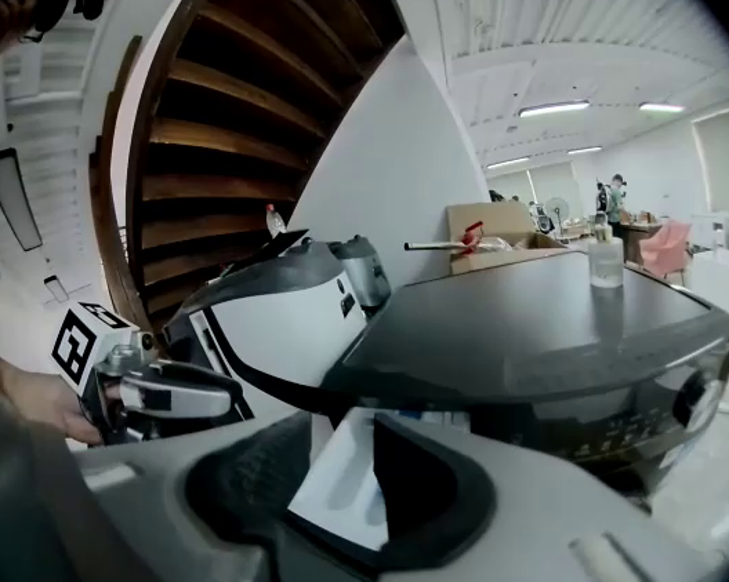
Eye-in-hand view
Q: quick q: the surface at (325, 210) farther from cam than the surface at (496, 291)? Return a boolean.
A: True
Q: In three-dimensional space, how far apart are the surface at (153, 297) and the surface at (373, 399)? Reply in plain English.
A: About 1.688 metres, straight-line.
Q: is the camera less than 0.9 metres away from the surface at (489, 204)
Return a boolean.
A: False
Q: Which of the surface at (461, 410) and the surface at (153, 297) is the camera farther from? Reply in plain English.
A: the surface at (153, 297)
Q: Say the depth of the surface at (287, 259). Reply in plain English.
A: Approximately 0.526 metres.
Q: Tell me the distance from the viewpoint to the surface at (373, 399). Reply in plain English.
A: The depth is 0.226 metres.
